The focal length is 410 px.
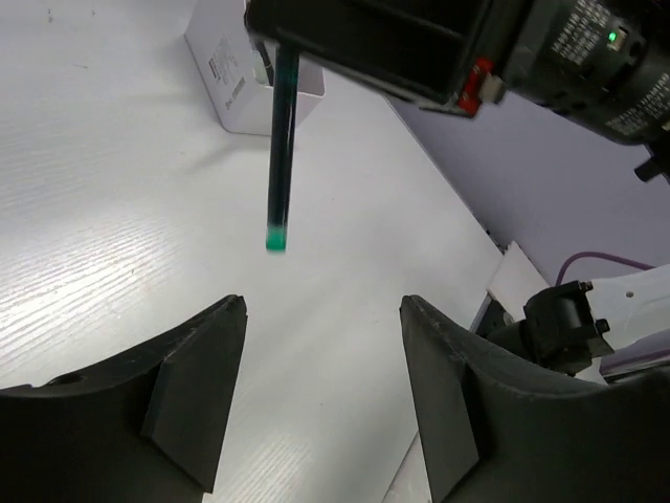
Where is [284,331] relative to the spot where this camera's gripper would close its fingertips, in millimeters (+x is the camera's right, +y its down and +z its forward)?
(-41, 48, 207)

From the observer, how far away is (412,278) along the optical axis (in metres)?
0.509

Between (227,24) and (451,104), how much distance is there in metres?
0.321

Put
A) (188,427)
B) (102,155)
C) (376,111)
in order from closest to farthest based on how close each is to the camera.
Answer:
(188,427), (102,155), (376,111)

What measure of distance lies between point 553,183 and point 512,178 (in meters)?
0.065

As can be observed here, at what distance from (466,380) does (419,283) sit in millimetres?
444

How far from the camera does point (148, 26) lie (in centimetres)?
42.6

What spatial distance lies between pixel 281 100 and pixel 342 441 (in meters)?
0.282

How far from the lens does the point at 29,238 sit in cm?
26.7

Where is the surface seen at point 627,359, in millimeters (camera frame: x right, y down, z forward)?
(508, 180, 710)

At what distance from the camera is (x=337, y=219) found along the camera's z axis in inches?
18.55

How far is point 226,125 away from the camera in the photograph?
421 mm

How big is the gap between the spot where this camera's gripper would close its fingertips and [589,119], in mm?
163

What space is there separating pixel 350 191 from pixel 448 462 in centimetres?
44.5

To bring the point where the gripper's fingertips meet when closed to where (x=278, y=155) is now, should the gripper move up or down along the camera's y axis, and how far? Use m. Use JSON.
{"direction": "up", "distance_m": 0.059}

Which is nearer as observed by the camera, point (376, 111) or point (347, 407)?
point (347, 407)

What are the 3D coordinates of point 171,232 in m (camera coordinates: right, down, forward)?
(-0.136, -0.021, 0.333)

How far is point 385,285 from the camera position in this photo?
1.544ft

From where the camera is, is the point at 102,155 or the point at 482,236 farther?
the point at 482,236

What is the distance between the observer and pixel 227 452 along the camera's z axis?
282mm

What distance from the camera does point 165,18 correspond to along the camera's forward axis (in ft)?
1.473

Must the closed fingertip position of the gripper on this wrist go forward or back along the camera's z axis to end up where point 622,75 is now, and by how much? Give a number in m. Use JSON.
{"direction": "forward", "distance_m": 0.027}

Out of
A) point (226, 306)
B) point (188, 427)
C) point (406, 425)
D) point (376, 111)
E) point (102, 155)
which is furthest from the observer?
point (376, 111)

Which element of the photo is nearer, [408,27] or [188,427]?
[188,427]

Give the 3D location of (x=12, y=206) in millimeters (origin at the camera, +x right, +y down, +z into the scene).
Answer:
(-216, -33, 269)

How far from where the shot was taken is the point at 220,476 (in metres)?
0.272

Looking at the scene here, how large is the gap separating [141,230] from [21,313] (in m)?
0.099
